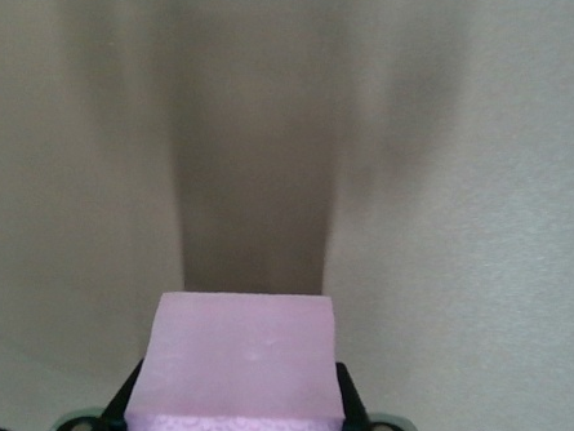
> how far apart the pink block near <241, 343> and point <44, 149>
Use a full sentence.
Measured in 3D, the distance from the pink block near <241, 343> to point <44, 149> is 13.1 cm.
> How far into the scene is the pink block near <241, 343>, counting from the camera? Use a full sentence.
Relative to the camera, the pink block near <241, 343> sits at a depth of 15.5 cm.
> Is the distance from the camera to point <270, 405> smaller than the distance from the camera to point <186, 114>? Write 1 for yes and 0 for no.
1
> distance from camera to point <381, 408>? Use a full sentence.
The range from the camera to point <381, 408> is 22.4 cm.
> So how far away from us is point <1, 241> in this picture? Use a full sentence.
As far as I can tell, point <1, 241> is 24.3 cm from the camera.
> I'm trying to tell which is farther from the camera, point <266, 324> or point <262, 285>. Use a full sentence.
Of the pair point <266, 324> and point <262, 285>, the one farther out is point <262, 285>.
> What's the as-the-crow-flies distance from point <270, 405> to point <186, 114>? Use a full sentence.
A straight line from point <270, 405> to point <186, 114> would be 11.5 cm long.
